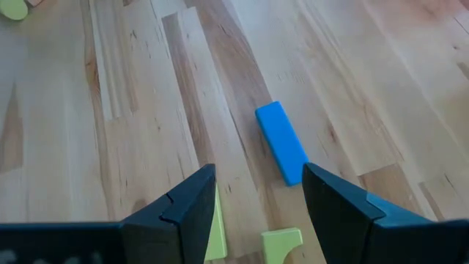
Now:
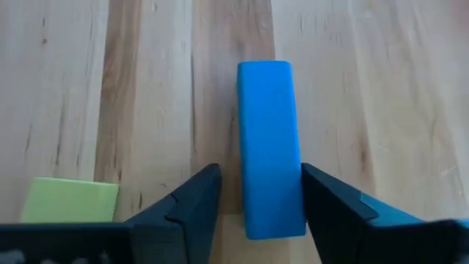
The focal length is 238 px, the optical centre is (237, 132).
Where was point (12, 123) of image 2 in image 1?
[158, 169]
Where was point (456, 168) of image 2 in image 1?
[383, 125]
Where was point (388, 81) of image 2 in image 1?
[333, 91]
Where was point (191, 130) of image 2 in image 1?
[242, 147]
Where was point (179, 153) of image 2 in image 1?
[239, 160]
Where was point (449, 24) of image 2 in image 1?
[357, 51]
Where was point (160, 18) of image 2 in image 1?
[209, 98]
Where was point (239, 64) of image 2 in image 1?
[255, 111]
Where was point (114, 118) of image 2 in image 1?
[203, 153]
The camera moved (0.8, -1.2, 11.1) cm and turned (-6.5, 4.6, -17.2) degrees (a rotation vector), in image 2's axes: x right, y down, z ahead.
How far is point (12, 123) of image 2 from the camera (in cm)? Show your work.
Same point in image 1: (158, 169)
Lens distortion: small
With the camera's turn undone = (158, 169) rotated by (6.5, -4.6, 17.2) degrees = (133, 114)
Shift in x = 133 − 12 = 121 px
Pixels from centre = 133 − 237 = -104 px
Depth = (focal length × move right − pixels from centre × move ahead) / shift = (238 × 0.8 − (-104) × 11.1) / 121 = (190.4 − (-1154.4)) / 121 = 1344.8 / 121 = 11.1 cm
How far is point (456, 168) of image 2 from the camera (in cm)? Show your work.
Same point in image 1: (383, 125)
Lens distortion: small
With the camera's turn undone = (383, 125) rotated by (6.5, -4.6, 17.2) degrees = (358, 138)
Shift in x = 358 − 456 = -98 px
Pixels from centre = 358 − 237 = 121 px
Depth = (focal length × move right − pixels from centre × move ahead) / shift = (238 × 0.8 − 121 × 11.1) / (-98) = (190.4 − 1343.1) / (-98) = -1152.7 / (-98) = 11.8 cm
